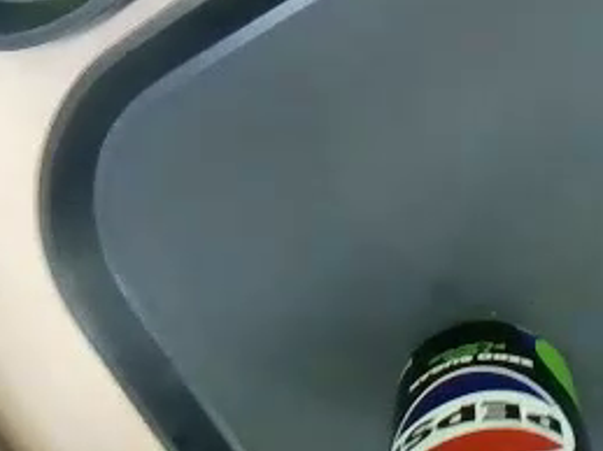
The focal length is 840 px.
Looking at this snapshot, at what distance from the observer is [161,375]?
260 mm

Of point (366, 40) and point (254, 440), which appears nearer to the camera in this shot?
point (366, 40)

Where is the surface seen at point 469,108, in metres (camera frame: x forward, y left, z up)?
(0.222, -0.044, 0.032)

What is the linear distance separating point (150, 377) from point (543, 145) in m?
0.14

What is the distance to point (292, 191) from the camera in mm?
238

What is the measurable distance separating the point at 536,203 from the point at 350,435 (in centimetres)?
9.2

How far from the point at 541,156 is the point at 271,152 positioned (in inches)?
2.93

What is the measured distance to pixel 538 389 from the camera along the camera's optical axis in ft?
0.62

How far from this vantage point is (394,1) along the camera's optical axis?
0.22 metres

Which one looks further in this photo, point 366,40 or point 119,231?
point 119,231

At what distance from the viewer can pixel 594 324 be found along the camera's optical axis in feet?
0.76

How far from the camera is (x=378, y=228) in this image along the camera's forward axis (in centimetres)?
23.6

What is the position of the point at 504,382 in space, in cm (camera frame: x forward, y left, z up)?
(19.3, -4.7, -3.7)

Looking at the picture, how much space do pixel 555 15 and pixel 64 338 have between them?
179 mm

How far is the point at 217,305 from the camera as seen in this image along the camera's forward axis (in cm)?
25.1

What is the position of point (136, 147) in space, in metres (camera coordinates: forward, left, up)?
(0.242, 0.048, 0.023)

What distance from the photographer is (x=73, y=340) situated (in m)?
0.27

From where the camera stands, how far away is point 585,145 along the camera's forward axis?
0.22m

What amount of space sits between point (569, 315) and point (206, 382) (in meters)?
0.11

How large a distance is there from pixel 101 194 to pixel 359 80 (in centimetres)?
8.4

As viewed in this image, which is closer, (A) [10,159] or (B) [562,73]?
(B) [562,73]
